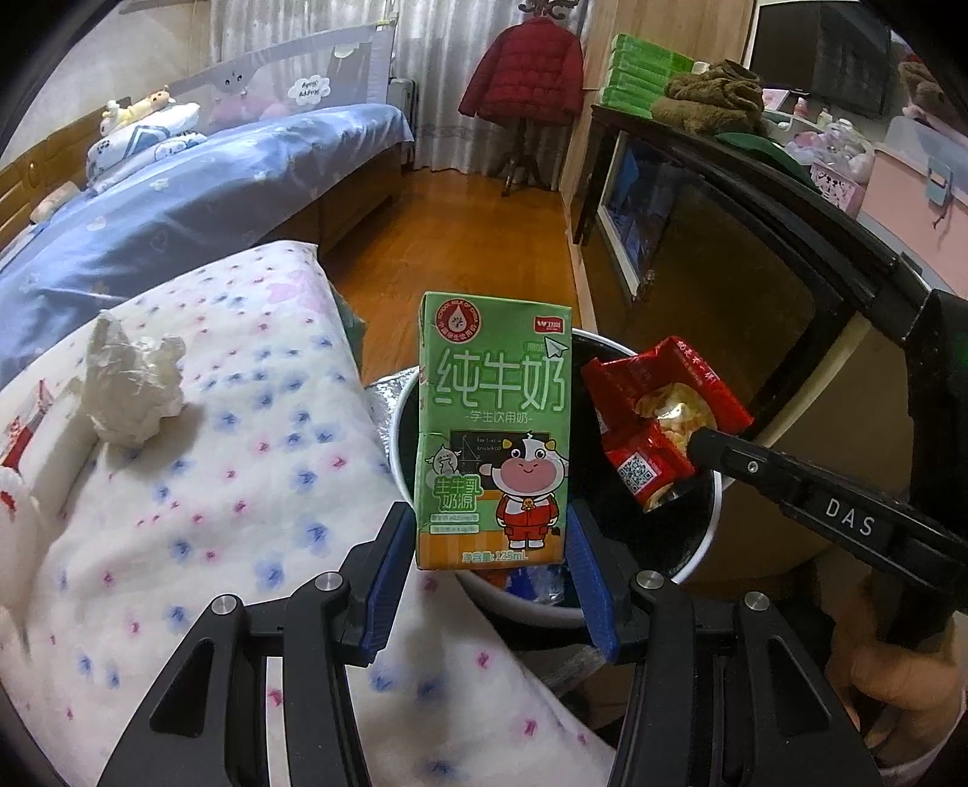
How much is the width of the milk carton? 45 mm
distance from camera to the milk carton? 109 mm
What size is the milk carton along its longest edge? 81 mm
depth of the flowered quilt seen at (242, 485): 139 mm
